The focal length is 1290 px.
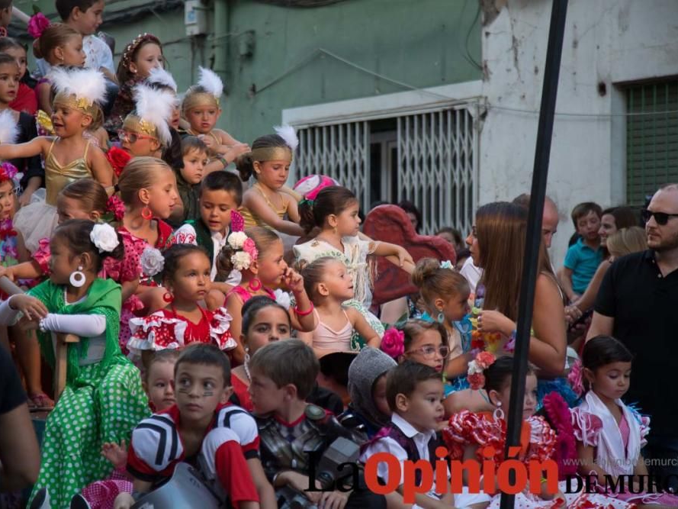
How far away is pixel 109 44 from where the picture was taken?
1144 cm

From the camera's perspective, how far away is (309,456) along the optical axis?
542 cm

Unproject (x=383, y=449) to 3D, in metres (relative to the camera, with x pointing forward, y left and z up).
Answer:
(5.78, -0.20, -0.87)

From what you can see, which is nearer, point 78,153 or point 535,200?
point 535,200

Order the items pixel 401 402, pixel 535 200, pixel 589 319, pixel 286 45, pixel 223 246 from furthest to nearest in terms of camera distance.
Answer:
pixel 286 45 > pixel 589 319 > pixel 223 246 > pixel 401 402 > pixel 535 200

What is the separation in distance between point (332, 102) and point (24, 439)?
39.7ft

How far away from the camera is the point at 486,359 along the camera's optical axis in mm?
6123

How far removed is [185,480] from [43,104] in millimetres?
5400

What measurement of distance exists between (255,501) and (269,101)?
1161cm

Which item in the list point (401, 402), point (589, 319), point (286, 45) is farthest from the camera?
point (286, 45)

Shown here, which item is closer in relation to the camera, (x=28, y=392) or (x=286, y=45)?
(x=28, y=392)

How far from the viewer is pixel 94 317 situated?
20.3 feet

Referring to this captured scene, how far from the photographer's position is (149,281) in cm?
720

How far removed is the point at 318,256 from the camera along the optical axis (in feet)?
26.6

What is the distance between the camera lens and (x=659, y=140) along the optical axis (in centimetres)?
1284

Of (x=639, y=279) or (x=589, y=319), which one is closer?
(x=639, y=279)

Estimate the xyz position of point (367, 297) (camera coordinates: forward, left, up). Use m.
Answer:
(8.56, -0.19, -0.29)

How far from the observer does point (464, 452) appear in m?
6.03

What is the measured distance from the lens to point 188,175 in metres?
8.50

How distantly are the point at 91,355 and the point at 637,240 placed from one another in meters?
4.68

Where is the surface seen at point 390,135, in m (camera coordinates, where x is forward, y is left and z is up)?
(15.03, -0.60, 1.39)

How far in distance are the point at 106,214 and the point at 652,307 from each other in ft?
10.1

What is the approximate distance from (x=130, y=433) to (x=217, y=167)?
11.0 ft
